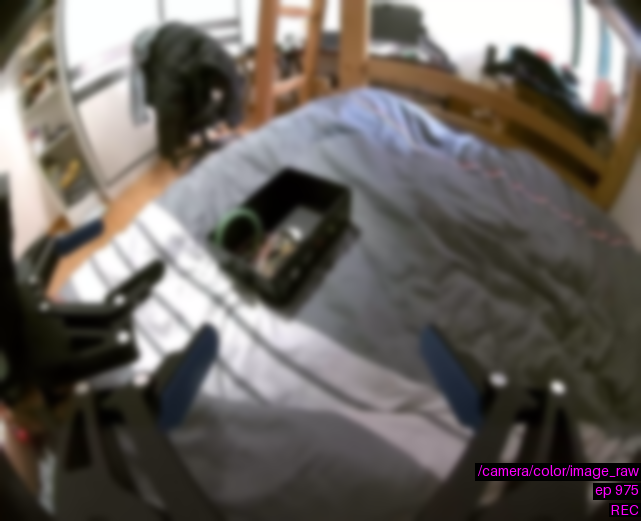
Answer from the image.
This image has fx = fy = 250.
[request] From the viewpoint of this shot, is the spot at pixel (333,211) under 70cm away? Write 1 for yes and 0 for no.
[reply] 1
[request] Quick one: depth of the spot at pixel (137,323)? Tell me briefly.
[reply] The spot at pixel (137,323) appears at a camera distance of 25.8cm.
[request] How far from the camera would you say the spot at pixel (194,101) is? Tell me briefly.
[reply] The z-distance from the camera to the spot at pixel (194,101) is 101.9cm.
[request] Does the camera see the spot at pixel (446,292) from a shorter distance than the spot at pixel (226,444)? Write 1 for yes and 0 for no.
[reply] 0
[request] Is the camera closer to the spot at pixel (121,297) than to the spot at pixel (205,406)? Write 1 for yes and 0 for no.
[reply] 1
